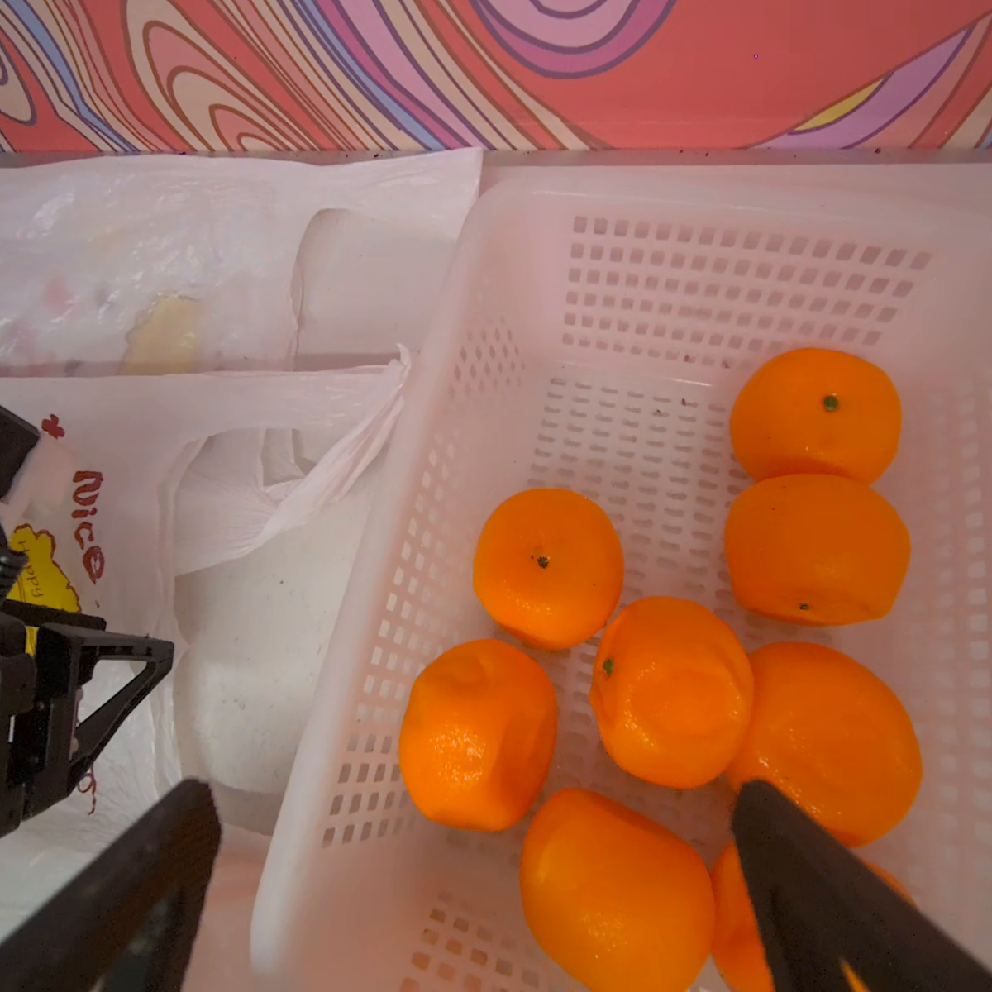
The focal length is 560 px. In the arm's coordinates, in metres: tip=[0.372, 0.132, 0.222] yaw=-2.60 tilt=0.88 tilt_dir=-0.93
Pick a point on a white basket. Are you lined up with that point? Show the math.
White basket: pixel (622, 298)
Spot straight below the gripper: (512, 779)
Offset right in the picture ≈ 0.067 m
Offset up in the picture ≈ 0.233 m
Picture right, in the arm's axes = (cos(yaw), sin(yaw)) = (cos(-2.60), sin(-2.60)) = (-0.857, -0.516)
Picture up, in the arm's axes = (-sin(yaw), cos(yaw)) = (0.516, -0.857)
Move = offset right × picture right + offset up × picture up = 0.067 × (-0.857, -0.516) + 0.233 × (0.516, -0.857) = (0.063, -0.234) m
New position = tip + move = (0.372, 0.132) + (0.063, -0.234) = (0.435, -0.102) m
Length of the move = √(0.063² + (-0.234)²) = 0.242 m
Lined up (within 0.02 m)? 0.242 ≥ 0.02, so no
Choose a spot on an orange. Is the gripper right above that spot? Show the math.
Orange: pixel (672, 673)
Spot straight below the gripper: (512, 779)
Offset right in the picture ≈ 0.067 m
Offset up in the picture ≈ 0.038 m
Picture right, in the arm's axes = (cos(yaw), sin(yaw)) = (cos(-2.60), sin(-2.60)) = (-0.857, -0.516)
Picture up, in the arm's axes = (-sin(yaw), cos(yaw)) = (0.516, -0.857)
Move = offset right × picture right + offset up × picture up = 0.067 × (-0.857, -0.516) + 0.038 × (0.516, -0.857) = (-0.038, -0.067) m
New position = tip + move = (0.372, 0.132) + (-0.038, -0.067) = (0.334, 0.065) m
Length of the move = √((-0.038)² + (-0.067)²) = 0.077 m
Lined up (within 0.02 m)? 0.077 ≥ 0.02, so no
